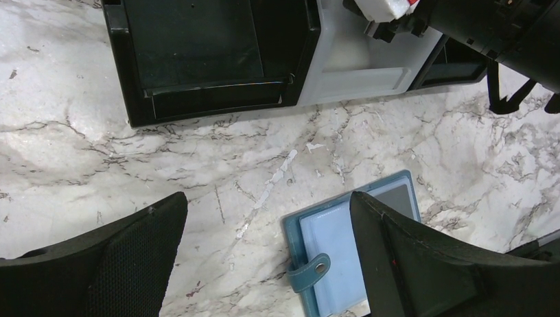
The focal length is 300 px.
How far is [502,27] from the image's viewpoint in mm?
157

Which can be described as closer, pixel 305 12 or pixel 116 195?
pixel 305 12

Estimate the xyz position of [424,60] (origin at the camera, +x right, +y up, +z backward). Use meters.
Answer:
(0.128, 0.087, -0.260)

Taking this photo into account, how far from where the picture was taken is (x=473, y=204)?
0.373m

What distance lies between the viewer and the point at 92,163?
202 millimetres

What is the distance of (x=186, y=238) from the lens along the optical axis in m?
0.226

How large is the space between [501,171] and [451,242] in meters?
0.408

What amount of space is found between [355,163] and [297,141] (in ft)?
0.226

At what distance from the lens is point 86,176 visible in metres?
0.200

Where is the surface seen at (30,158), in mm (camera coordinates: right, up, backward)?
(-158, 0, -188)

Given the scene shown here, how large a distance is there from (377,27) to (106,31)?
0.182m

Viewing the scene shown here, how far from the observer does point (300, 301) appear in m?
0.267

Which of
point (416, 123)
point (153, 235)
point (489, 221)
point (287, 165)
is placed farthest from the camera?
point (489, 221)

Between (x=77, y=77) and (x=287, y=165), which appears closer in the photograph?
(x=77, y=77)

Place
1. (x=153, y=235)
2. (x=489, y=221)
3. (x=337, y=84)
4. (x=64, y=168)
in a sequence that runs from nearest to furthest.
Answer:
(x=153, y=235) → (x=64, y=168) → (x=337, y=84) → (x=489, y=221)

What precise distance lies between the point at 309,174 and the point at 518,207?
349 millimetres

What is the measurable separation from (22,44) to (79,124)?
0.057 metres

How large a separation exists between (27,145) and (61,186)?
0.105ft

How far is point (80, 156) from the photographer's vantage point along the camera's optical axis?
199mm

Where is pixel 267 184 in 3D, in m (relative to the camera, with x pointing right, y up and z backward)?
(-0.011, -0.022, -0.256)

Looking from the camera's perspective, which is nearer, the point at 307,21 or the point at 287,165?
the point at 307,21

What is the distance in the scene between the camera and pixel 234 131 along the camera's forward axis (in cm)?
24.5

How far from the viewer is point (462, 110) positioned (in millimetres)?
369
